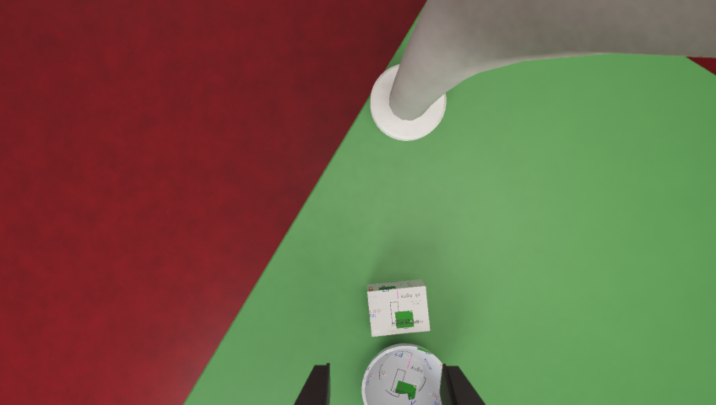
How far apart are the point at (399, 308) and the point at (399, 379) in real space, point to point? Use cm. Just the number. 10
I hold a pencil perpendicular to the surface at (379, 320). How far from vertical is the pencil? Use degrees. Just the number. 0
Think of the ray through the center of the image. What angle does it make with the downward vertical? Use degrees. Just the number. 2
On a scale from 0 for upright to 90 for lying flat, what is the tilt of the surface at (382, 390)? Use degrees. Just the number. 38
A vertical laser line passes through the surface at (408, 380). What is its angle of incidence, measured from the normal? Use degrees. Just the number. 0
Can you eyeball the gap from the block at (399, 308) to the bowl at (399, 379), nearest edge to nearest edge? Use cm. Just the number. 1
